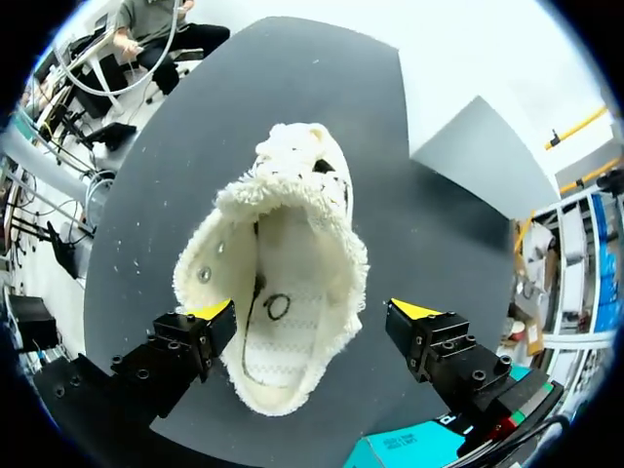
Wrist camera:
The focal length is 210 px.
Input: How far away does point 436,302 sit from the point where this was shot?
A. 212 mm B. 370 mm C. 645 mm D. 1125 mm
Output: A
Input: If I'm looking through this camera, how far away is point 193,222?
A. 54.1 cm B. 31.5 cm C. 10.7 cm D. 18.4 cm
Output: D
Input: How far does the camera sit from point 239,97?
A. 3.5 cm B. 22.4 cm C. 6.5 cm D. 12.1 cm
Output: B
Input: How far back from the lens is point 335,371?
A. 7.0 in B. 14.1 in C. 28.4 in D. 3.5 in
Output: A
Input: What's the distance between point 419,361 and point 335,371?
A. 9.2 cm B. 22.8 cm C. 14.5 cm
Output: C
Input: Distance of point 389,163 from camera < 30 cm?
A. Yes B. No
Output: A
